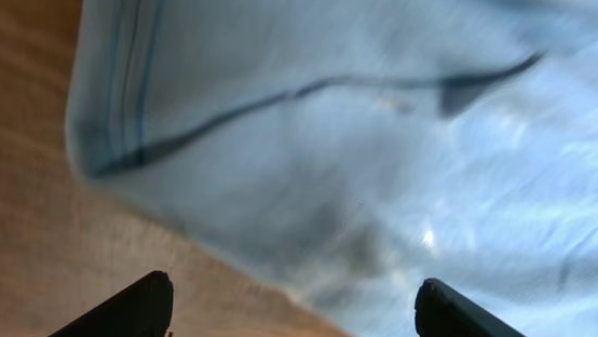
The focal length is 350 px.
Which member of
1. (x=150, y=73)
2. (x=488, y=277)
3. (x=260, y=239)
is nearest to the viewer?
(x=150, y=73)

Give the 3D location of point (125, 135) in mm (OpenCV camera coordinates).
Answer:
(-49, -9, 99)

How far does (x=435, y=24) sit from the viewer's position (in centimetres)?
10.2

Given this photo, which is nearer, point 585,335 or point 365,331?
point 365,331

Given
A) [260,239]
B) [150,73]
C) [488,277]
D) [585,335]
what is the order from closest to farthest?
[150,73]
[260,239]
[488,277]
[585,335]

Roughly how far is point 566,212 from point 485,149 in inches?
1.95

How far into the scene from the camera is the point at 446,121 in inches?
4.47

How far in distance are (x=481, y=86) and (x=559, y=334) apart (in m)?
0.130

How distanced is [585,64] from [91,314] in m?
0.155

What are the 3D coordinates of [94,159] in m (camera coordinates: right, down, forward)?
(-0.059, -0.003, 0.100)

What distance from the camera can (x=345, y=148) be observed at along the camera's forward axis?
0.365 feet

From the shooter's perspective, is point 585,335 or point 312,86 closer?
point 312,86

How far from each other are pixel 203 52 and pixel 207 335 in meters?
0.100

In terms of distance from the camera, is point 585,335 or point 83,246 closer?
point 83,246

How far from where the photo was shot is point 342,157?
11.2 cm

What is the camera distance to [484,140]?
11.8cm

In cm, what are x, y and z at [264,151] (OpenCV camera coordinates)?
(-1.0, -0.5, 10.7)

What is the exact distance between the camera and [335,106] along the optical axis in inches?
4.16

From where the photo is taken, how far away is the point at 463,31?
10.4cm

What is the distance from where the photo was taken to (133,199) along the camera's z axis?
0.106 m

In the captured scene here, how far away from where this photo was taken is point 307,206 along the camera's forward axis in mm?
117

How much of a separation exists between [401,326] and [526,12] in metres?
0.121

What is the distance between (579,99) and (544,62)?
2.1 cm
